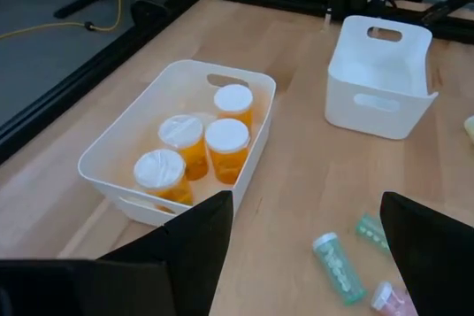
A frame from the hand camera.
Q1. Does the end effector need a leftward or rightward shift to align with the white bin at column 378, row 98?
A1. right

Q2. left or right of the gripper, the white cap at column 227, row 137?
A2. left

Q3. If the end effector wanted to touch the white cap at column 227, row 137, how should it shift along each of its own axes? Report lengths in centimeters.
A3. left by 6.5 centimetres, down by 2.4 centimetres, forward by 18.8 centimetres

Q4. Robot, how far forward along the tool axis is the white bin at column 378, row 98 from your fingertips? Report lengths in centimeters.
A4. 28.2 centimetres

